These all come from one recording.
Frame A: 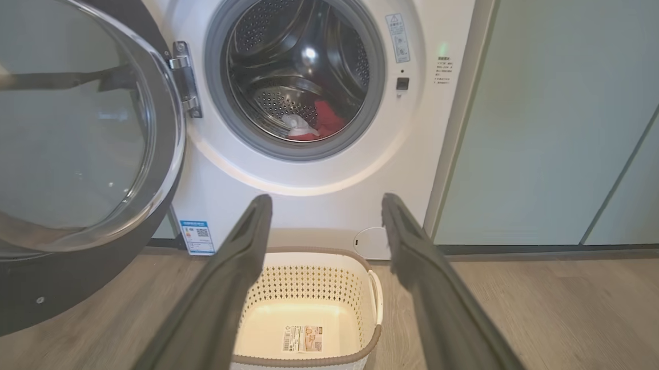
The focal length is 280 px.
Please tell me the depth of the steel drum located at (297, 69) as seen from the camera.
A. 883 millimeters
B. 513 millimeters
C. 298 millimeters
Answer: B.
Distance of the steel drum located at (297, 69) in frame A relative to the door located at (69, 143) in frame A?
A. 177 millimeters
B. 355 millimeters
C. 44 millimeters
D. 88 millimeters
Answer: B.
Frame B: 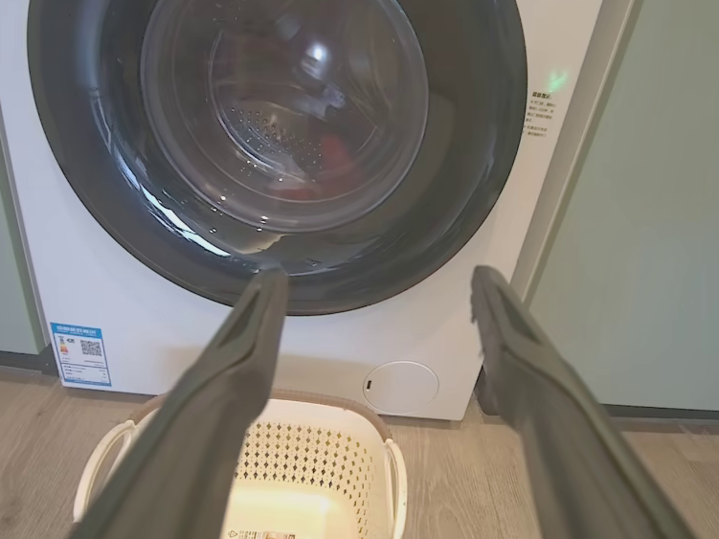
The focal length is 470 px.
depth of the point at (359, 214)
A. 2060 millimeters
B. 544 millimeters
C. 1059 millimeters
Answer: B.
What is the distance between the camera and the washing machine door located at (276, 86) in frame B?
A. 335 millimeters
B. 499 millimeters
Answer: B.
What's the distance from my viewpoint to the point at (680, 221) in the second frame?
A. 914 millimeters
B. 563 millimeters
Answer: B.
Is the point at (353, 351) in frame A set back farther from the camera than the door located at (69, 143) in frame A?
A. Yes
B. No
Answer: A.
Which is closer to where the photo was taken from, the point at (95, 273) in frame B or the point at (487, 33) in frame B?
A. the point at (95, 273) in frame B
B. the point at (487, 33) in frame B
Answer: B.
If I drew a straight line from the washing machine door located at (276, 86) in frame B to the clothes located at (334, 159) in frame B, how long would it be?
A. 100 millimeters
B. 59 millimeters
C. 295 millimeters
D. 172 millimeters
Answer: A.
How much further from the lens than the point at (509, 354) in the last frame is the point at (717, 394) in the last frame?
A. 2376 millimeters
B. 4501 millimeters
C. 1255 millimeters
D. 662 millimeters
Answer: D.
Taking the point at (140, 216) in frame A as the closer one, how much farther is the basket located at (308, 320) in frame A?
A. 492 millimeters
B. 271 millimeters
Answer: B.
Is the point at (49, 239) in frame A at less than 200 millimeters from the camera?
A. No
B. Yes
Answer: A.
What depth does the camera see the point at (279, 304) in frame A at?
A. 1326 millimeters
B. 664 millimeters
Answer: B.
